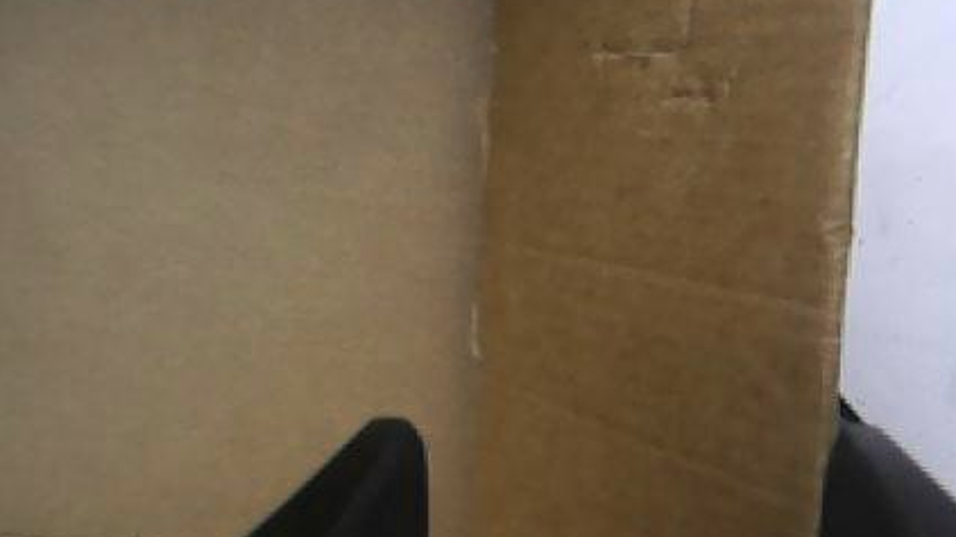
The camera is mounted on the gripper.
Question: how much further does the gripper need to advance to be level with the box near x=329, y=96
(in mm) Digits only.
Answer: 162

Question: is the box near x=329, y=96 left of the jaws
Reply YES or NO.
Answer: YES

